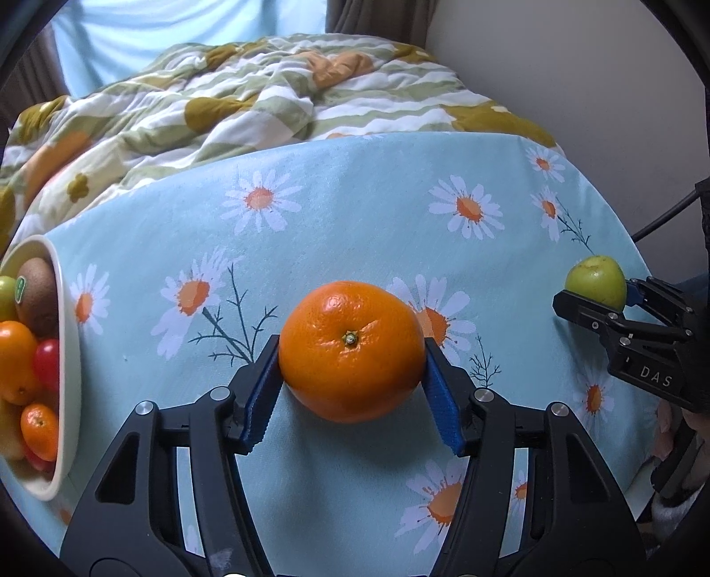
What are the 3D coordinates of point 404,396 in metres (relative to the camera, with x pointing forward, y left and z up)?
(0.093, -0.019, -0.046)

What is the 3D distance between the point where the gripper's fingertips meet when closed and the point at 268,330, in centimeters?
4.3

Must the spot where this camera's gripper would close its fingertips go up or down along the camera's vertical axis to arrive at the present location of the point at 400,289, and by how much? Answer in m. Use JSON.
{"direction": "up", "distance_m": 0.025}

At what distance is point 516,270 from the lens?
6.55 inches

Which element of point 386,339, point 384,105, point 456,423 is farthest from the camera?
point 384,105

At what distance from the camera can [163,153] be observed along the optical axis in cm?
42.3

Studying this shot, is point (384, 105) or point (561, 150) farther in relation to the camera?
point (384, 105)

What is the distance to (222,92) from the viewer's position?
21.10 inches

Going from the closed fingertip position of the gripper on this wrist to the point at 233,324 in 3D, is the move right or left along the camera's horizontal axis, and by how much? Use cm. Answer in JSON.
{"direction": "left", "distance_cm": 6.2}

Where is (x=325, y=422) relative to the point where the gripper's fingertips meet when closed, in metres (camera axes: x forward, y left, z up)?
(-0.014, 0.013, -0.037)

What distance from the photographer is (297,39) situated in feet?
2.35

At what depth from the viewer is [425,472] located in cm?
10.8

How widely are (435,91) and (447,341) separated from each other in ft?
2.22

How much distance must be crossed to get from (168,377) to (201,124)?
52.4 cm

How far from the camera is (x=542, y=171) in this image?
227 mm

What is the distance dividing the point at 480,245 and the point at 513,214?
5.3 centimetres

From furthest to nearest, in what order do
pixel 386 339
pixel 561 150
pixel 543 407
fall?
1. pixel 561 150
2. pixel 543 407
3. pixel 386 339

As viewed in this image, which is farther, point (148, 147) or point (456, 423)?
point (148, 147)

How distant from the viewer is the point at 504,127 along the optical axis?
1.312 feet

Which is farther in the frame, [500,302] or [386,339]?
[500,302]

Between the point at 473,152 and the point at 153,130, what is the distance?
23.61 inches

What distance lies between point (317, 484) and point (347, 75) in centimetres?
78.9

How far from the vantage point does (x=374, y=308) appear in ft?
0.32

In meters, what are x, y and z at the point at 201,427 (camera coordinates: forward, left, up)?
(0.057, 0.041, -0.042)

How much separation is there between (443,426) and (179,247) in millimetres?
170

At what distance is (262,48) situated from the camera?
2.043ft

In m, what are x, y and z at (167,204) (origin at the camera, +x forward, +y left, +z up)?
(0.160, 0.133, 0.048)
